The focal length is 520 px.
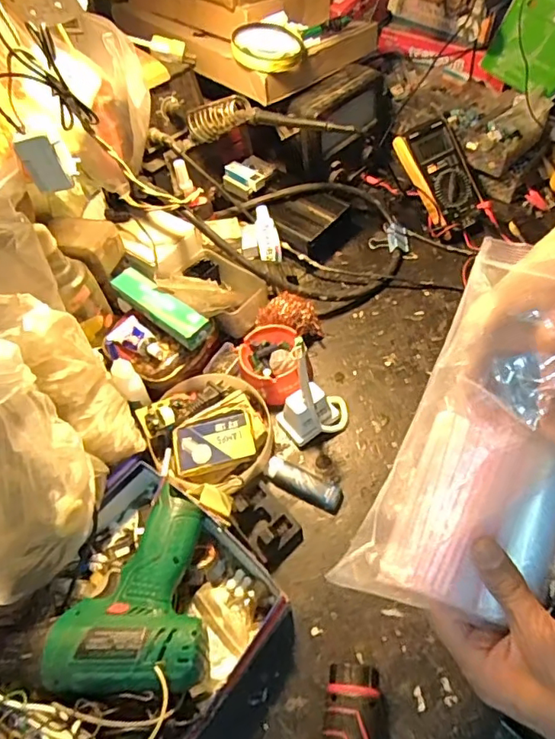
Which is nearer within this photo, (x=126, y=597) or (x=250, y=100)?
(x=126, y=597)

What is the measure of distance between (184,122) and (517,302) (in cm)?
56.0

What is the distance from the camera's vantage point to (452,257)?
2.416ft

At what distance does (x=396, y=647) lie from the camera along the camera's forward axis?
49.4cm

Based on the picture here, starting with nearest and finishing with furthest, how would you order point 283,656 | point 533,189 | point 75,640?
point 75,640, point 283,656, point 533,189

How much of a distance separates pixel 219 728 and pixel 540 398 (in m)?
0.370

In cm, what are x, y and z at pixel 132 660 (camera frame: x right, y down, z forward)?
(-10.7, 20.9, 43.1)

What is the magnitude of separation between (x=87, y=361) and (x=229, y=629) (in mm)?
276

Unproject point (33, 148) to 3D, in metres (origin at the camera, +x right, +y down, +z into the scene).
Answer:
(-0.214, -0.197, 0.439)

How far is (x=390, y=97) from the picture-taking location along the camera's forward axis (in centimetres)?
81.6

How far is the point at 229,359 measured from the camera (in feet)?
2.183

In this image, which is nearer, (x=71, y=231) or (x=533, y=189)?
(x=71, y=231)

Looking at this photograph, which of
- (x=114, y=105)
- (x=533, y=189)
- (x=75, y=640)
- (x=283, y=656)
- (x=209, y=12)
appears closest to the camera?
(x=75, y=640)

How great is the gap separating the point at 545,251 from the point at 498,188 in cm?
53.4

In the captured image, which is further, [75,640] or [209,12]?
[209,12]

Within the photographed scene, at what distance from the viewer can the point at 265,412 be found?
62.1cm

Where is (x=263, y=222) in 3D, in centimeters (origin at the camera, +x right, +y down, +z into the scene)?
(-1.9, -21.2, 70.9)

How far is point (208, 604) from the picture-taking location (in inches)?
20.23

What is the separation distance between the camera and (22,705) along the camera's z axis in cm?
43.3

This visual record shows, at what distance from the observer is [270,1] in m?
0.684

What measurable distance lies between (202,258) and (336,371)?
24.1 centimetres

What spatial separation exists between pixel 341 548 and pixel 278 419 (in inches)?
6.04

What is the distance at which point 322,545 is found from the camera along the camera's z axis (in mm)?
544
